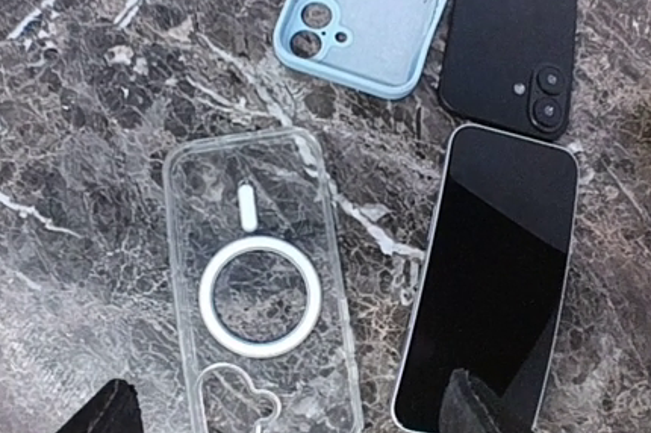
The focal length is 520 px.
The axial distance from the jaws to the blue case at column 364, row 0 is 21 centimetres.
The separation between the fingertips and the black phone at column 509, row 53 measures 22 centimetres.
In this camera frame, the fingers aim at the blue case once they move up.
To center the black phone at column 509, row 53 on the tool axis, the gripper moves 11 centimetres right and 2 centimetres up.
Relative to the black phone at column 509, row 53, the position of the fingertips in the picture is lower.
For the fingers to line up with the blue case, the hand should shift 4 centimetres right.
